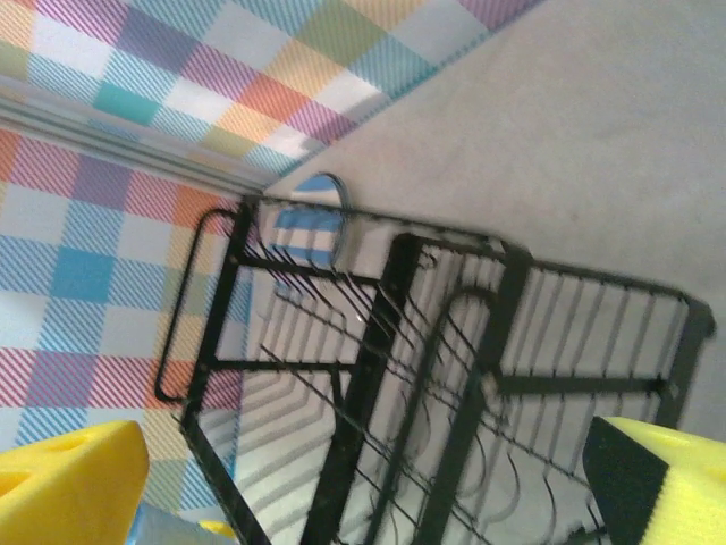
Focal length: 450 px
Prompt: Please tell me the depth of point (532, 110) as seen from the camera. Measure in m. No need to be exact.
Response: 0.46

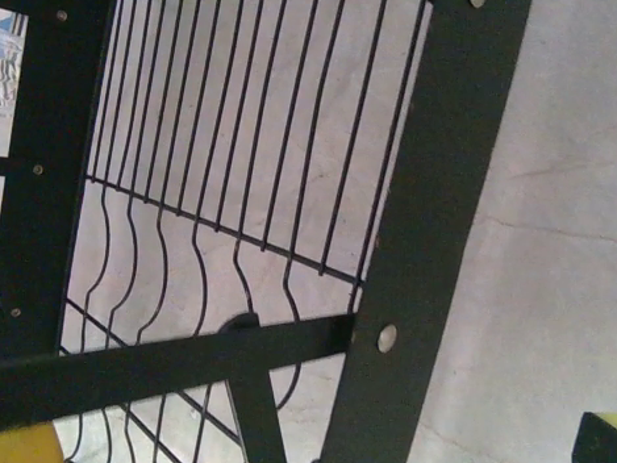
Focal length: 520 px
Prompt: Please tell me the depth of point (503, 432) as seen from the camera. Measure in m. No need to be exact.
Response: 0.17

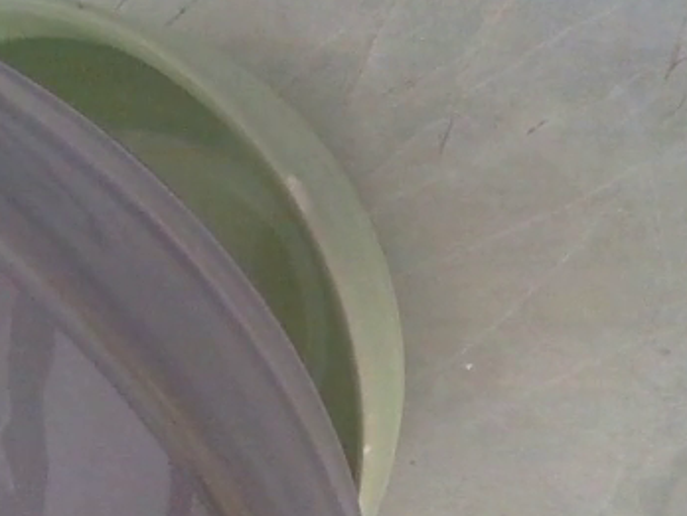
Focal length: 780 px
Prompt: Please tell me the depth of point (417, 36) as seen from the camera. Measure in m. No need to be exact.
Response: 0.19

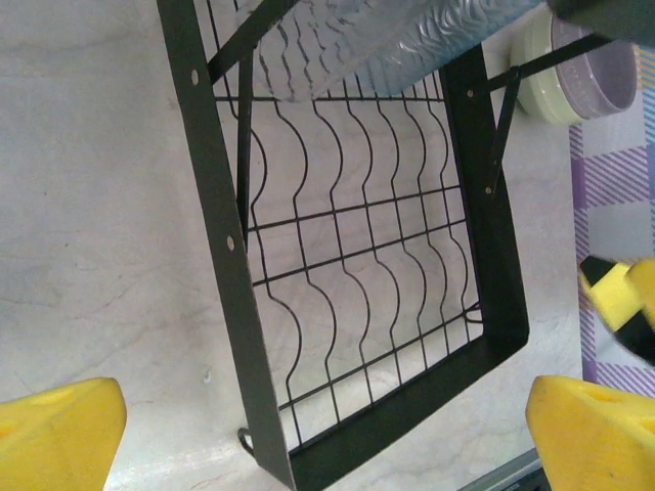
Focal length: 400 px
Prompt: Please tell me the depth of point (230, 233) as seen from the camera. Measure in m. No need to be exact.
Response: 0.23

